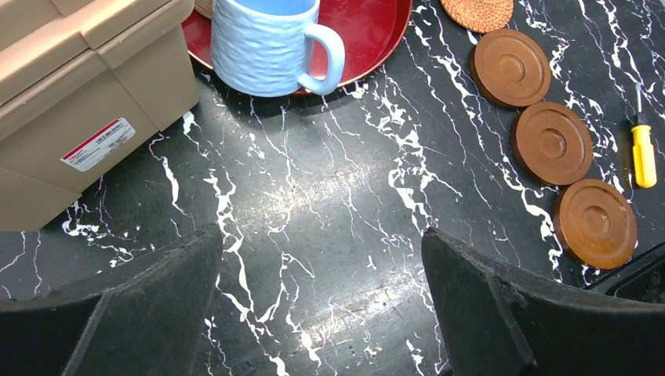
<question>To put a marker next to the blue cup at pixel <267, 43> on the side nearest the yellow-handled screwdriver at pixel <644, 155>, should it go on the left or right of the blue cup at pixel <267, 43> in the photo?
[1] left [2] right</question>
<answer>2</answer>
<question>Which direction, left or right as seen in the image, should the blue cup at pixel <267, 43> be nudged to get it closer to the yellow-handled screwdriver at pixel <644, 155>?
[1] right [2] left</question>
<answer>1</answer>
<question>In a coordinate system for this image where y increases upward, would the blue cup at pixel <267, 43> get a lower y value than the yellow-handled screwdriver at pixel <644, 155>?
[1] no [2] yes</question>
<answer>1</answer>
